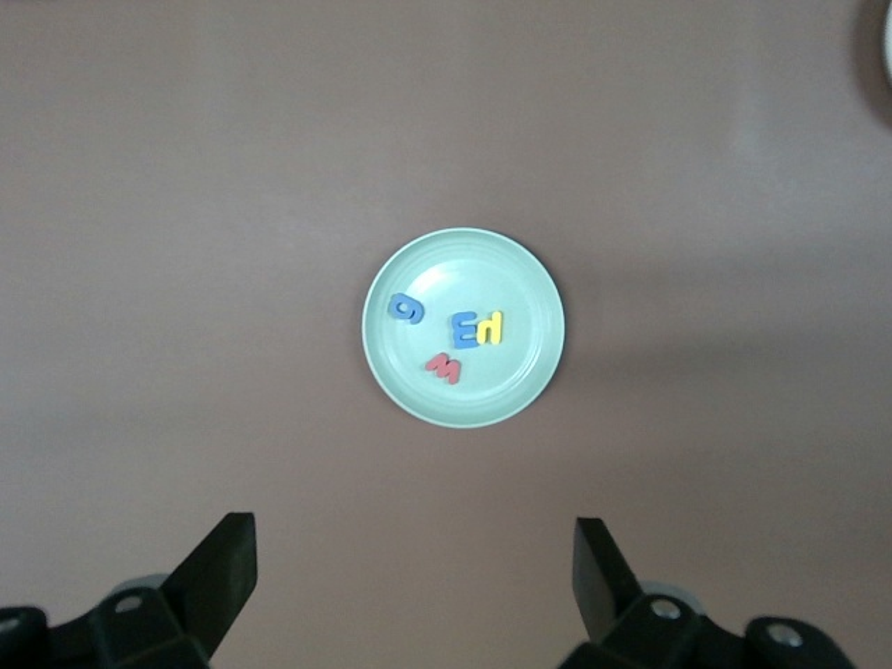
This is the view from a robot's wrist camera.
**How far must the arm move sideways so the gripper is aligned with the green plate at <456, 271>?**
right 1.6 cm

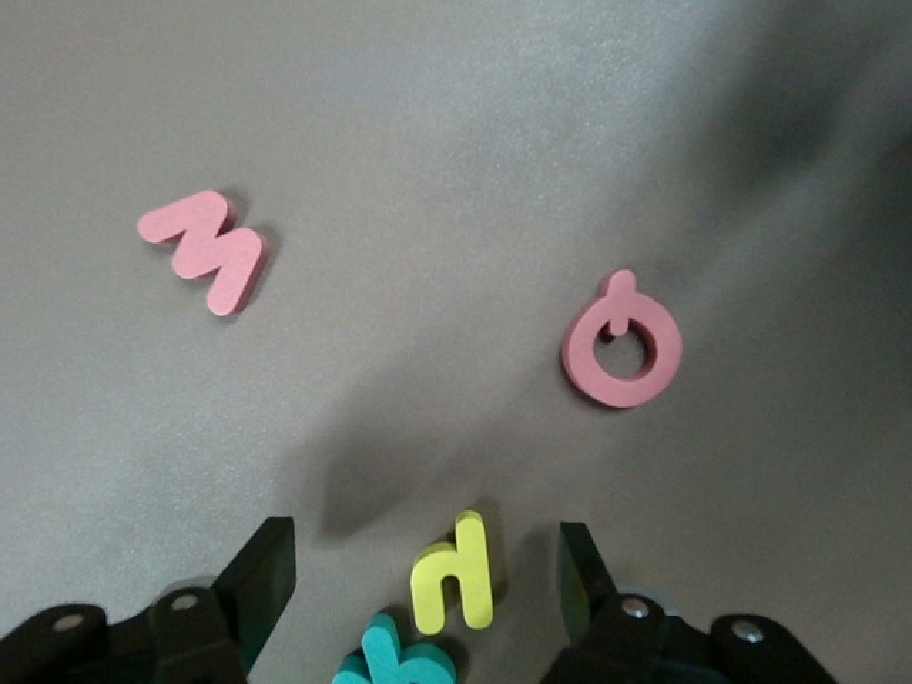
**How far must the arm move sideways so the gripper is aligned with the soft red zigzag letter at <197, 221>?**
left 6.3 cm

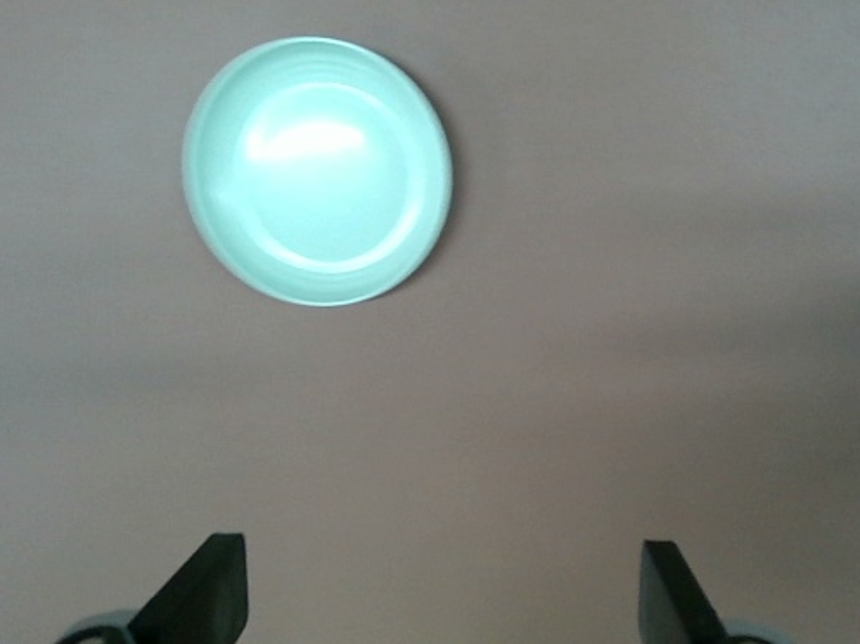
**How far must the arm move sideways so the gripper is aligned with the green plate at <317, 156>?**
left 12.2 cm

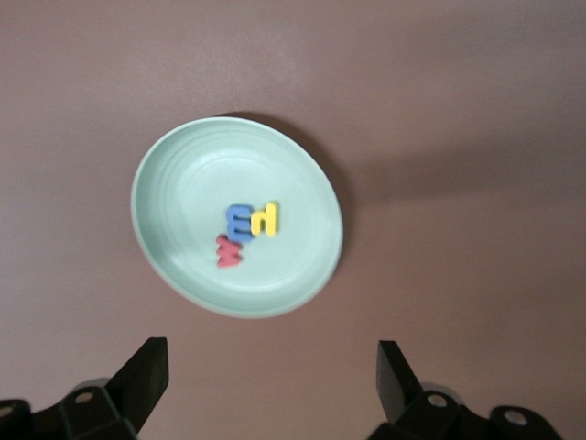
**How far must the arm move sideways so the gripper is aligned with the green plate at <212, 164>?**
left 6.7 cm

